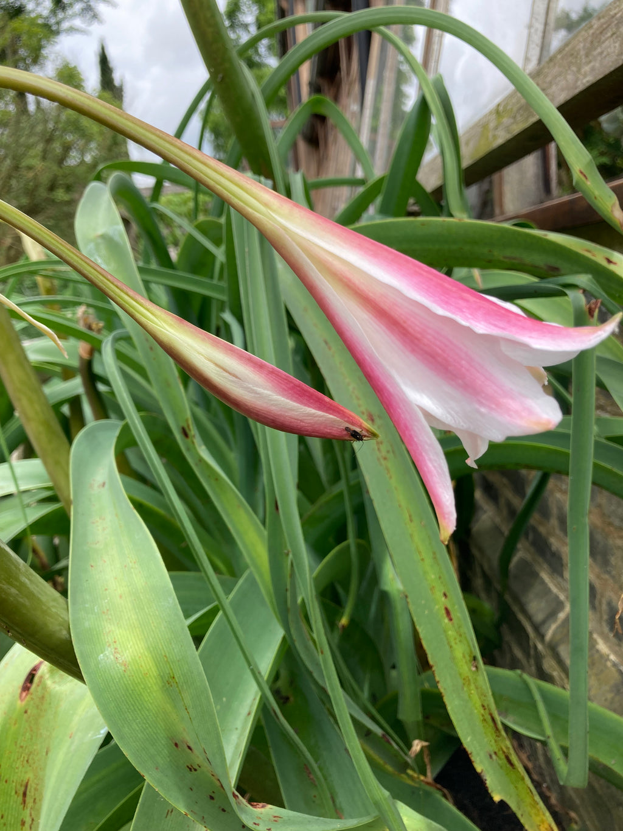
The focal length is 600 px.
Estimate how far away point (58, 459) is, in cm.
32.9
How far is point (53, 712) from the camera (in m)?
0.231
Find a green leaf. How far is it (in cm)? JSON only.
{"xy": [165, 378], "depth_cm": 29.5}
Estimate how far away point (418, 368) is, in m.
0.163
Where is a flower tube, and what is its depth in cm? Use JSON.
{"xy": [417, 335], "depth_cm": 16.3}
